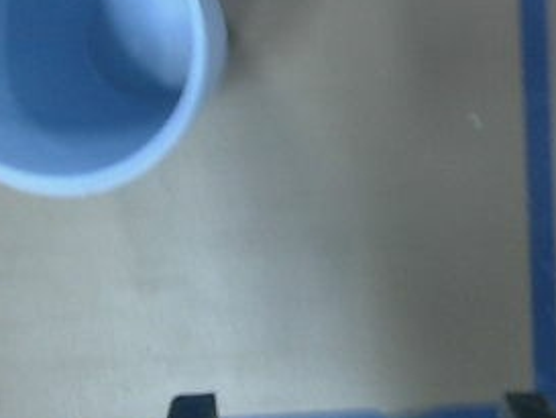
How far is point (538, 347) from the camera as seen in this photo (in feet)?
1.250

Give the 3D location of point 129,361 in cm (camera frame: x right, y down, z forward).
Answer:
(-6.3, 6.5, 39.7)

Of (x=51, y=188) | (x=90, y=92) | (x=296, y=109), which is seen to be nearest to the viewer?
(x=51, y=188)

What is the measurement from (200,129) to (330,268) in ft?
0.253

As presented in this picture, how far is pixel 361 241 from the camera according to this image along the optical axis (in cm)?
38.2

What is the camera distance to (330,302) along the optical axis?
0.387m

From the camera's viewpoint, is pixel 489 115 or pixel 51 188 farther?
pixel 489 115

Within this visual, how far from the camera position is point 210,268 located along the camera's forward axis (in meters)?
0.388

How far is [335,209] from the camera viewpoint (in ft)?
1.249

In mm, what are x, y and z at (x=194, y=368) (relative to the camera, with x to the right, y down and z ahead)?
(-35, 67, 395)

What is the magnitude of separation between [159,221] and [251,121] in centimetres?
5.6

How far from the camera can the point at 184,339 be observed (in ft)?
1.292

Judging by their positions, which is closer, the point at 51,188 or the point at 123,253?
the point at 51,188

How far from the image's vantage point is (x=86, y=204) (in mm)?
389

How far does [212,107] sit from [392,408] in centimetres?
14.4

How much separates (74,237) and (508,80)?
0.611ft

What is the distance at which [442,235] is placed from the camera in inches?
14.88

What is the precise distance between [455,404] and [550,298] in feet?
0.192

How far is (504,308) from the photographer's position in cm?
38.0

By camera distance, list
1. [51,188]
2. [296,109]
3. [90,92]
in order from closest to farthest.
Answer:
1. [51,188]
2. [90,92]
3. [296,109]

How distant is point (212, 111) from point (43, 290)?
0.105 m

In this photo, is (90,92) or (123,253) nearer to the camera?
(90,92)

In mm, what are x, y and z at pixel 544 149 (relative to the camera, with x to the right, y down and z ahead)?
(104, -23, 367)
